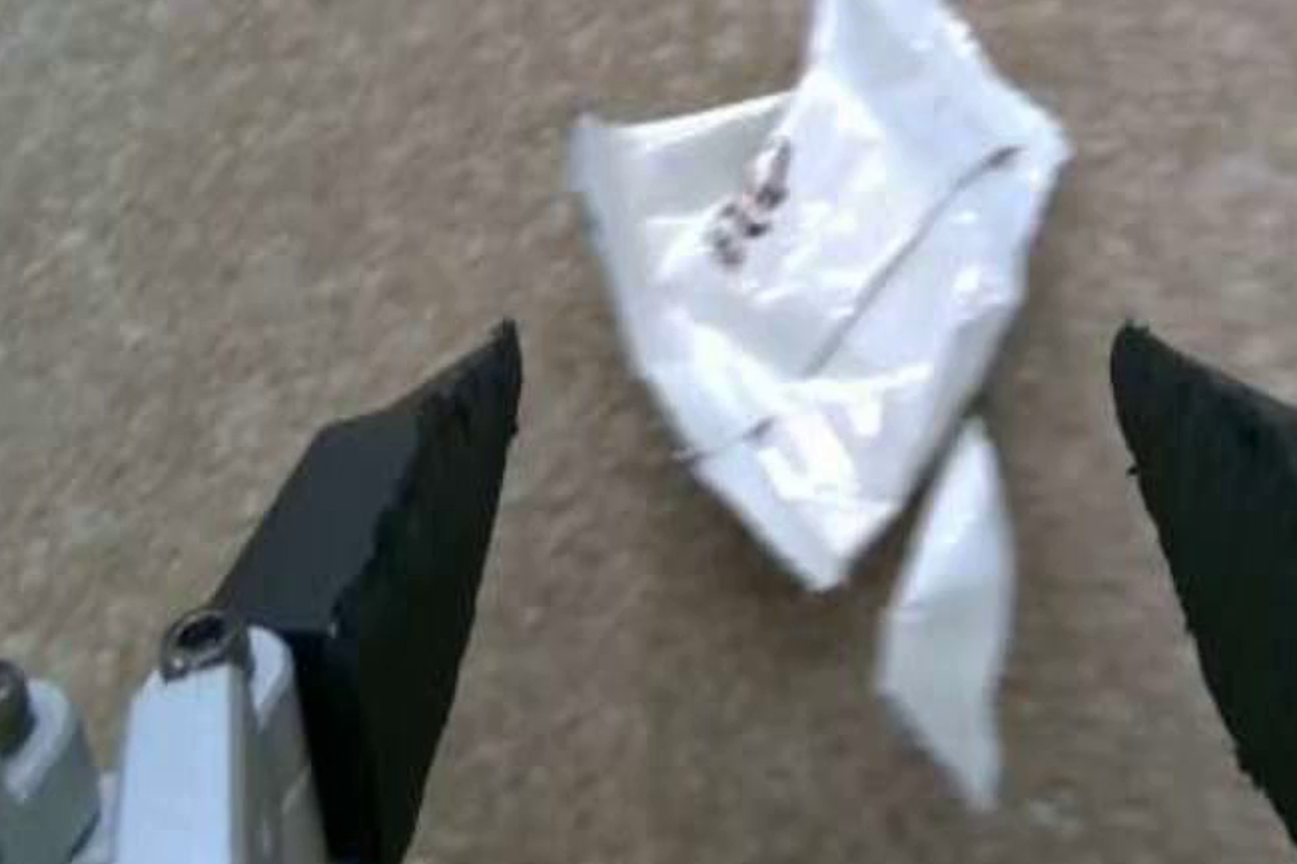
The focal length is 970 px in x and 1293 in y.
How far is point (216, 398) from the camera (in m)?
0.158
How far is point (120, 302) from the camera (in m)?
0.168
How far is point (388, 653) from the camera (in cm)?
9.3
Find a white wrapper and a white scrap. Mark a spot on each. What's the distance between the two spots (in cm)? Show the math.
White wrapper: at (813, 246), depth ≈ 14.1 cm
White scrap: at (952, 611), depth ≈ 11.5 cm
Difference in the image plane ≈ 3.9 cm
Depth difference = 14.1 - 11.5 = 2.6 cm
Straight-line distance = √(difference in the image plane² + depth difference²) = √(3.9² + 2.6²) = 4.7 cm
